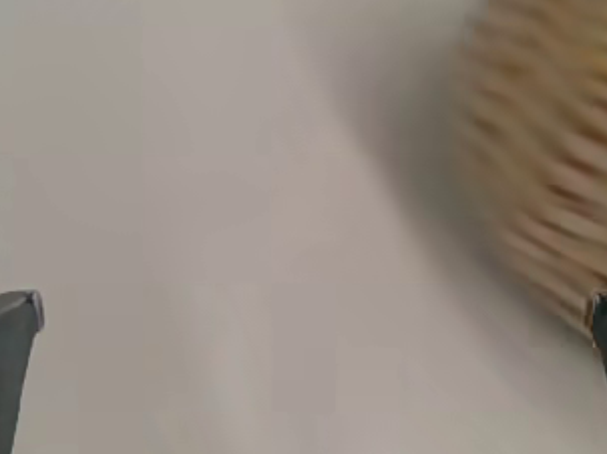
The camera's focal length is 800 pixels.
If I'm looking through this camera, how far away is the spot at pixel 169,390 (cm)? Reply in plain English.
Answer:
I'd say 19.7 cm.
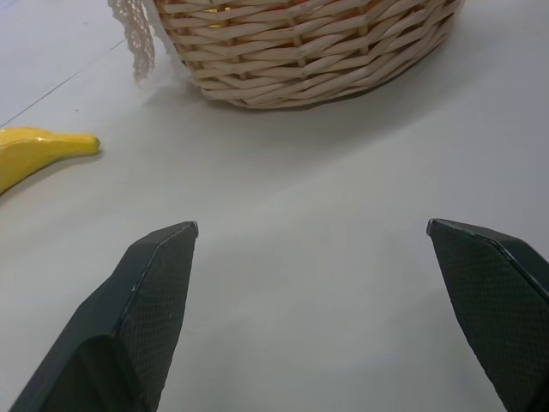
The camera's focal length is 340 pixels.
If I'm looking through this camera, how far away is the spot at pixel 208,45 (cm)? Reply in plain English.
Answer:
I'd say 18.5 cm.
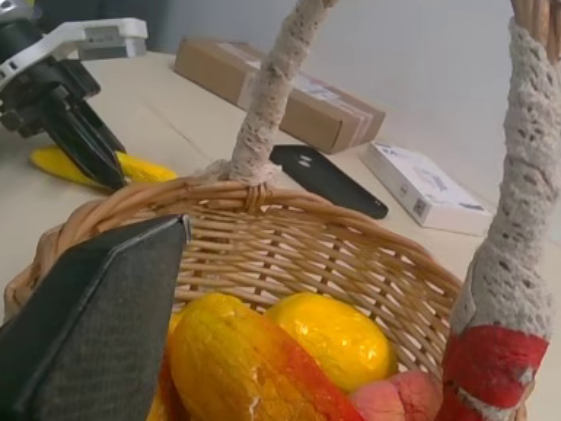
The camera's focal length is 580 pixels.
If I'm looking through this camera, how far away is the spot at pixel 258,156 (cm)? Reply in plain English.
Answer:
I'd say 29.3 cm.
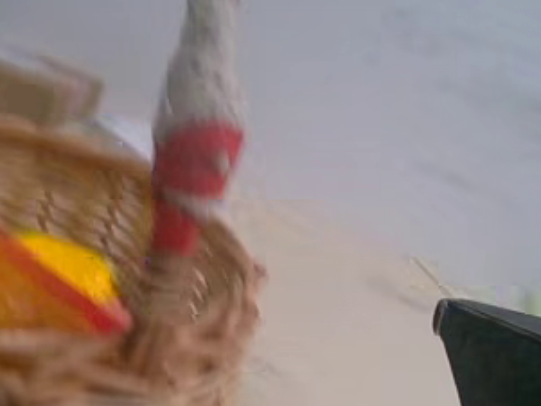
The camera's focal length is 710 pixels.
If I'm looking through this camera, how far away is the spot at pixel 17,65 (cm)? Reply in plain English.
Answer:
I'd say 77.3 cm.
